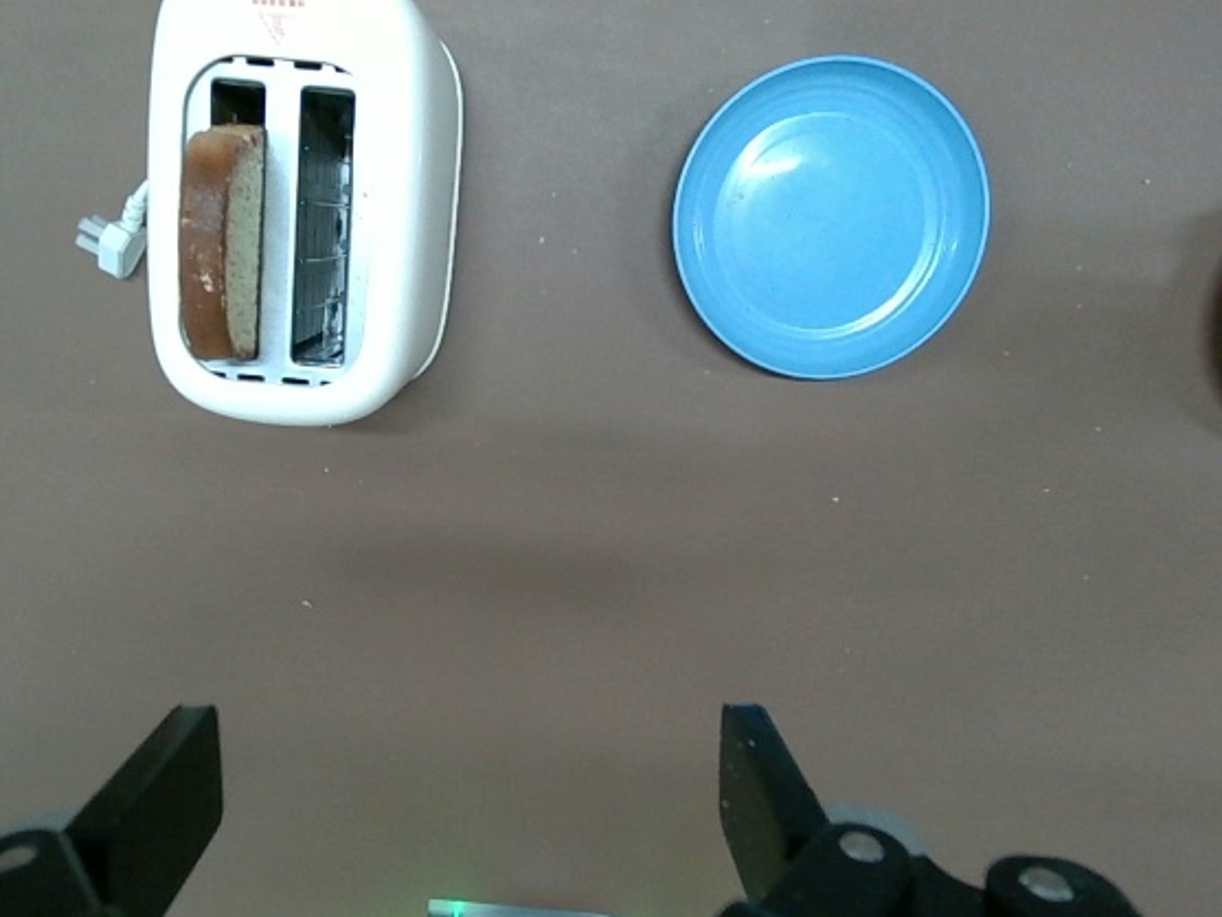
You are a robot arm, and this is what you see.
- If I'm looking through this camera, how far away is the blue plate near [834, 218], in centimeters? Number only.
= 54.4
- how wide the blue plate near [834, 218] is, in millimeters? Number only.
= 199
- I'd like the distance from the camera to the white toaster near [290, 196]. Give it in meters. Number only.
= 0.398
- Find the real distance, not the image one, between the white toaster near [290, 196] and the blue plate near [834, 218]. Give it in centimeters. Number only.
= 34.2
